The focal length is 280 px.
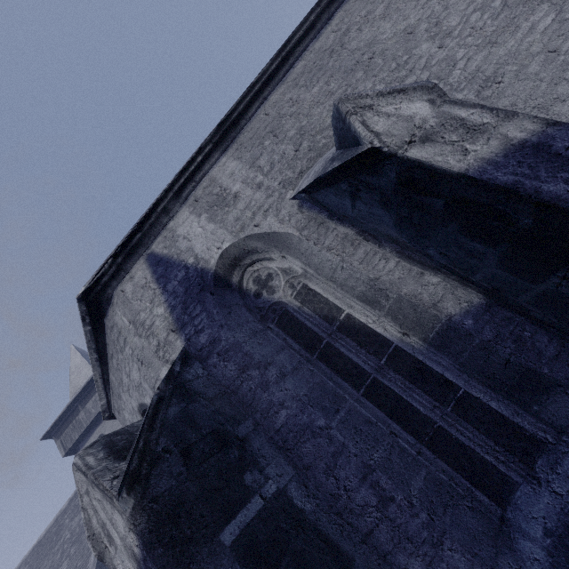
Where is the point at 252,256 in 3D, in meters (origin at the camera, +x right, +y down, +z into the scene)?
(-0.41, -0.36, 3.66)

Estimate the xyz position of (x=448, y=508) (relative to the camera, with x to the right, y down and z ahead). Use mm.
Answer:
(1249, 1709, 2166)

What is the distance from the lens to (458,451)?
2.40m

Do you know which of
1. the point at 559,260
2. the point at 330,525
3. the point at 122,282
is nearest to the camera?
the point at 559,260

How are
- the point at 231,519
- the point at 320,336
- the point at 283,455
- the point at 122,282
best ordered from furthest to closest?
the point at 122,282
the point at 320,336
the point at 283,455
the point at 231,519

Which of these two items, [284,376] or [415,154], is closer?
[415,154]

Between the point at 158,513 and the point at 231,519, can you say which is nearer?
the point at 158,513

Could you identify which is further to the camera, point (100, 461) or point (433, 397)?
point (433, 397)

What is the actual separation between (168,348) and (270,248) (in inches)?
67.4

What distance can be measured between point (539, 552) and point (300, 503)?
1.64m

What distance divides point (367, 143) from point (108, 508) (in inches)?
114

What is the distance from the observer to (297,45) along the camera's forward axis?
13.8ft

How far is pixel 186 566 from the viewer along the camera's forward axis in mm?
1622

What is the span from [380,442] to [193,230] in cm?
327

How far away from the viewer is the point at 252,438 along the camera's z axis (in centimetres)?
256

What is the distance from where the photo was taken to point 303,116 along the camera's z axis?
3873 millimetres

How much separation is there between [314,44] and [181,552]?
233 inches

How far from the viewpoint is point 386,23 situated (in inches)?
154

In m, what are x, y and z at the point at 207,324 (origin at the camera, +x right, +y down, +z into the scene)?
(-0.89, 0.47, 3.30)

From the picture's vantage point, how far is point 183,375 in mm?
2857

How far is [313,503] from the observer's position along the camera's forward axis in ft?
7.43

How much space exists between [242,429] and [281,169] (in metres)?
3.05

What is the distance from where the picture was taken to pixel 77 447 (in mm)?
14023
